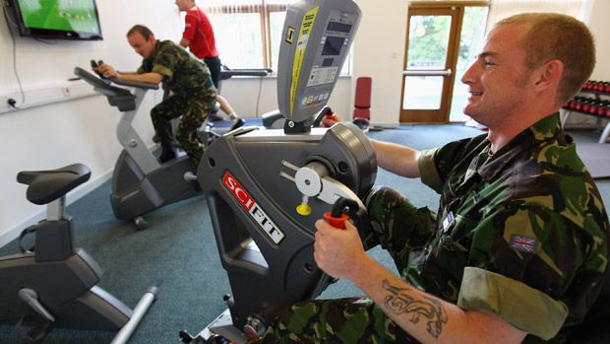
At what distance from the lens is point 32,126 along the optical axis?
247 cm

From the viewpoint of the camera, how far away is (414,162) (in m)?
1.33

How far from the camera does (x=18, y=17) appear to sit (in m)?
2.23

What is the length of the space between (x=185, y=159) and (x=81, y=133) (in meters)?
1.01

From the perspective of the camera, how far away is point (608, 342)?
0.65 metres

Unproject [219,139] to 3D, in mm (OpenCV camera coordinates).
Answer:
(-263, -100, 1041)

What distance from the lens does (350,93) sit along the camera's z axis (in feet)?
18.1

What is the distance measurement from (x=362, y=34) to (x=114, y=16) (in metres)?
3.22

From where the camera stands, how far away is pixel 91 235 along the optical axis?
236 centimetres

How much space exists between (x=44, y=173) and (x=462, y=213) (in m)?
1.52

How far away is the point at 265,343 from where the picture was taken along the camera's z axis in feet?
3.16

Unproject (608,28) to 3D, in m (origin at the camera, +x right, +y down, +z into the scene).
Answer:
(4.43, -2.10, 4.92)

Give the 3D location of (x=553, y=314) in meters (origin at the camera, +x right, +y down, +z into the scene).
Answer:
(0.48, 0.28, 0.66)

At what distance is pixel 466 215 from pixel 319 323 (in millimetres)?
487

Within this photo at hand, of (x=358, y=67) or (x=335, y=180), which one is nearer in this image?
(x=335, y=180)

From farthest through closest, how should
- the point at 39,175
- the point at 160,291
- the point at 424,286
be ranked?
1. the point at 160,291
2. the point at 39,175
3. the point at 424,286

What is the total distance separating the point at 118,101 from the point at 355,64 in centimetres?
369

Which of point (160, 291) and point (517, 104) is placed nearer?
point (517, 104)

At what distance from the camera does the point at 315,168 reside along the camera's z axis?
86cm

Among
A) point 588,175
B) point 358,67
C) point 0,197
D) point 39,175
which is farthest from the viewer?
point 358,67

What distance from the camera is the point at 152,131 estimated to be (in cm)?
438

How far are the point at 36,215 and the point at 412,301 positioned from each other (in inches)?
113

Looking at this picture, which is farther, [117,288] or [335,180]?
[117,288]
